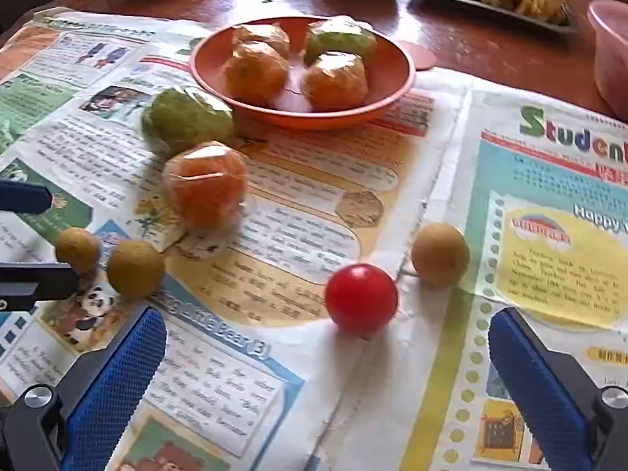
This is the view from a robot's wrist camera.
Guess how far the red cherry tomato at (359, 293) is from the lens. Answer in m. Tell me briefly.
About 0.145 meters from the camera.
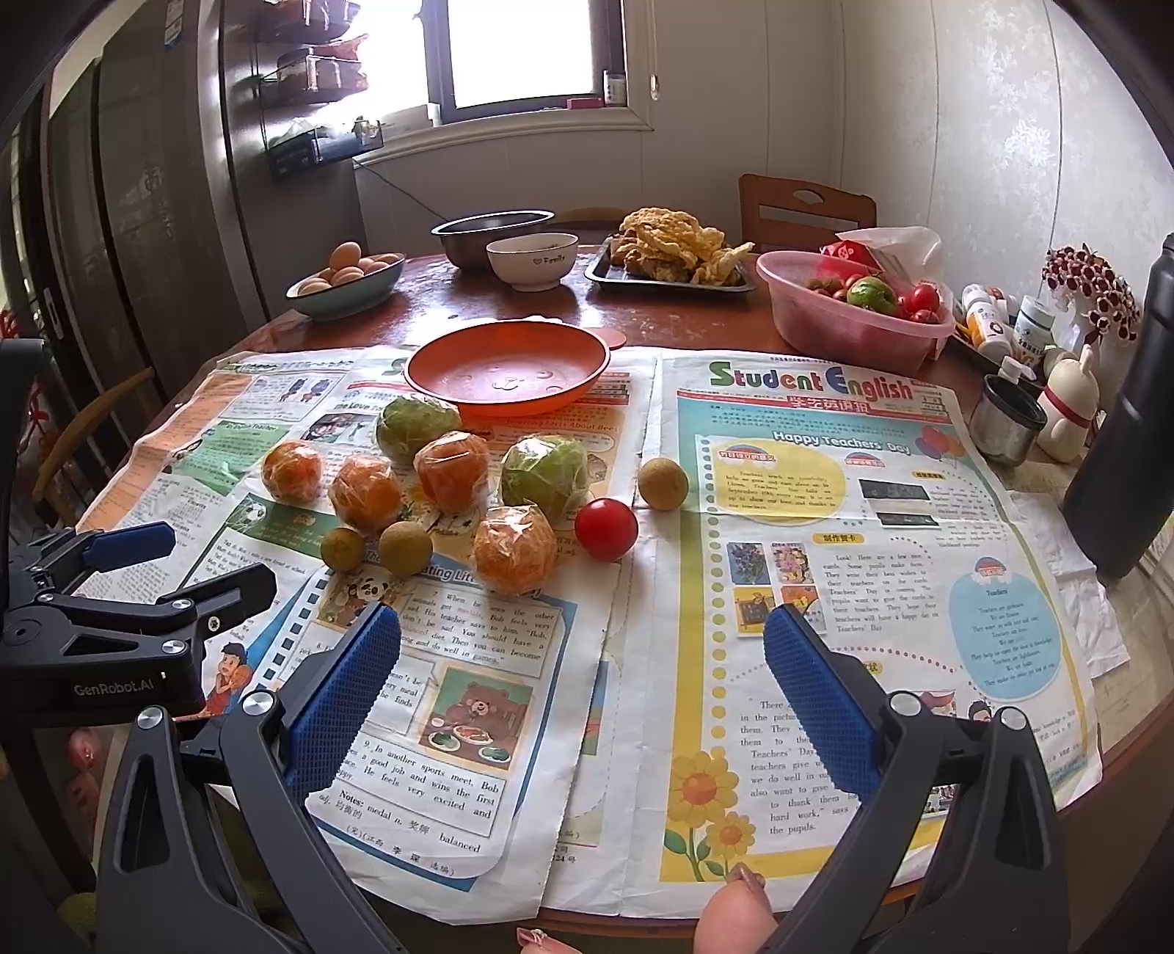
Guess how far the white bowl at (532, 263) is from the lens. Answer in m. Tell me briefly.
About 0.468 meters from the camera.
